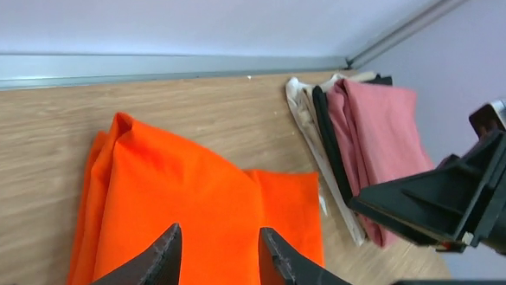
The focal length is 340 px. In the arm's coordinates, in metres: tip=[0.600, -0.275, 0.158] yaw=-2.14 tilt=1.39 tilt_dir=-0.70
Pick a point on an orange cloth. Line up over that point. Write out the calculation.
Orange cloth: pixel (151, 180)
Where the gripper would land: (110, 284)
Gap right in the image ≈ 0.006 m
Gap up in the image ≈ 0.072 m
Image right, in the arm's axes = (cos(yaw), sin(yaw)) = (cos(-2.14), sin(-2.14)) = (-0.539, -0.842)
Image up, in the arm's axes = (-sin(yaw), cos(yaw)) = (0.842, -0.539)
Move = gap right · image right + gap up · image up = 0.006 · (-0.539, -0.842) + 0.072 · (0.842, -0.539) = (0.057, -0.044) m
Target = tip + move = (0.600, -0.275) + (0.057, -0.044) = (0.657, -0.319) m
Distance to move = √(0.057² + (-0.044)²) = 0.072 m
Lined up already (within 0.02 m)? 0.072 ≥ 0.02, so no
